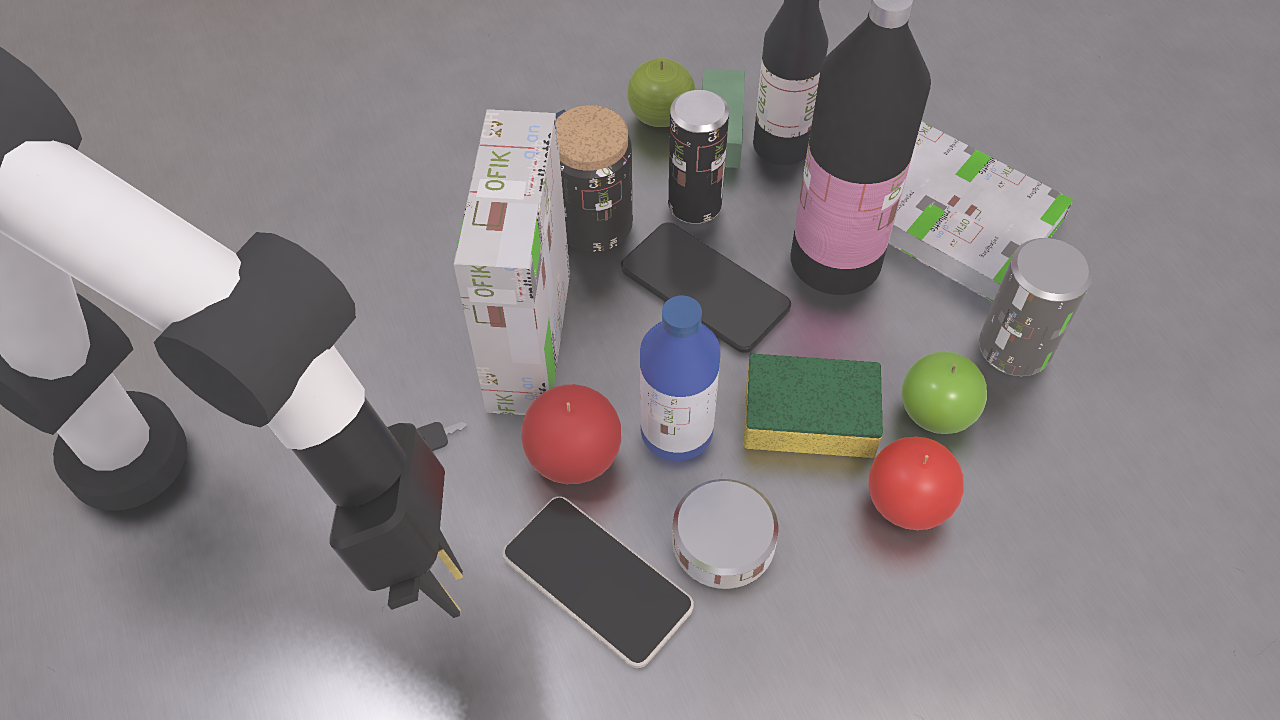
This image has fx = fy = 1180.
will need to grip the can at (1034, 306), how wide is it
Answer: approximately 0.064 m
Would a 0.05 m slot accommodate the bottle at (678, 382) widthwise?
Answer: no
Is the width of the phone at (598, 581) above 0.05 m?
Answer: yes
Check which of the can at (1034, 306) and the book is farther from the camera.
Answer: the book
